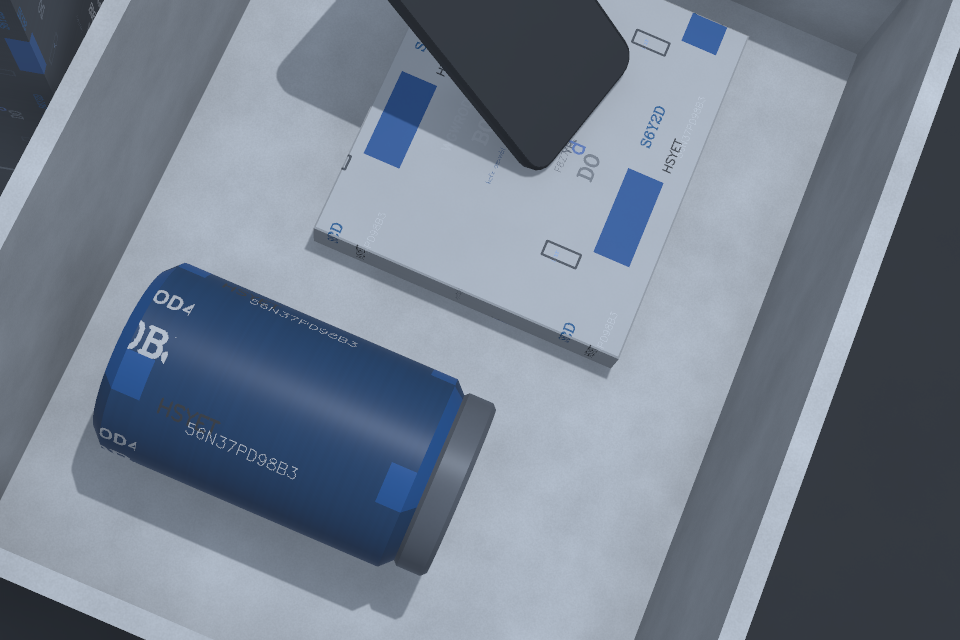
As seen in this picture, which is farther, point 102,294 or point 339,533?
point 102,294

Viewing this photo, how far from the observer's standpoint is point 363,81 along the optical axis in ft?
2.48

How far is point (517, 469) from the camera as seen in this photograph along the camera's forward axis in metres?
0.72

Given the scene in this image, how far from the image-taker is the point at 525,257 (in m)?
0.72

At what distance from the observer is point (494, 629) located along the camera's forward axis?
2.305ft

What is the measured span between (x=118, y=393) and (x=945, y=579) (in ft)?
1.26

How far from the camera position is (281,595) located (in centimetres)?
69.7

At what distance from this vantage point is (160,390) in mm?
630

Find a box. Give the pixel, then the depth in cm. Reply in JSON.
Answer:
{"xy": [555, 220], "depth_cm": 72.6}

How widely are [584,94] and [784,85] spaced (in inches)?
4.49

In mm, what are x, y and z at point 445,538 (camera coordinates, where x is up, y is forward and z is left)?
(-98, 710, 16)

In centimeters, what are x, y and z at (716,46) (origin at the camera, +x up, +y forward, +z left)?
(13.1, 75.4, -11.3)

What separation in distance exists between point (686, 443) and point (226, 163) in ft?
0.82

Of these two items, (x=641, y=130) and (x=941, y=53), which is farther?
(x=641, y=130)

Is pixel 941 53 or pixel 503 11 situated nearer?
pixel 941 53

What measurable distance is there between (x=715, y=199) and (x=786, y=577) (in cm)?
18.2

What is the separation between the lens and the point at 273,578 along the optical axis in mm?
699

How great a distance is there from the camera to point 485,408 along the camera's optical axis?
658 mm
